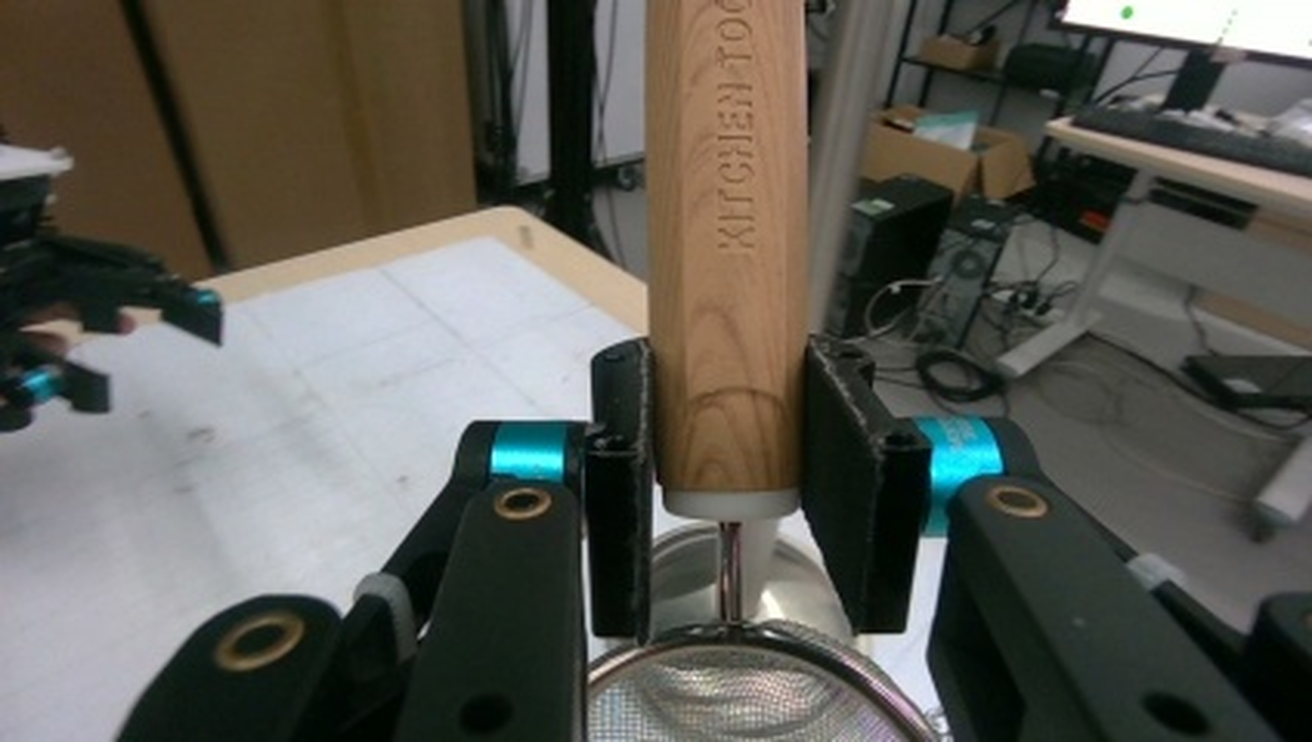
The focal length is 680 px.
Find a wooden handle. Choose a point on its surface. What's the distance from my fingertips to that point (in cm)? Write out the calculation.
Where the fingertips would meet: at (708, 409), depth ~ 11.2 cm
Wooden handle: at (725, 54), depth ~ 9.5 cm
Forward = object depth - fingertip depth = 9.5 - 11.2 = -1.7 cm
Right of the fingertips ~ 0.1 cm
Down from the fingertips ~ -5.1 cm
Distance = sqrt(forward**2 + right**2 + down**2) = sqrt((-1.7)**2 + 0.1**2 + (-5.1)**2) = 5.4 cm
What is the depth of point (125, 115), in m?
1.49
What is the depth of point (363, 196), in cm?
185.3
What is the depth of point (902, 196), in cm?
172.3
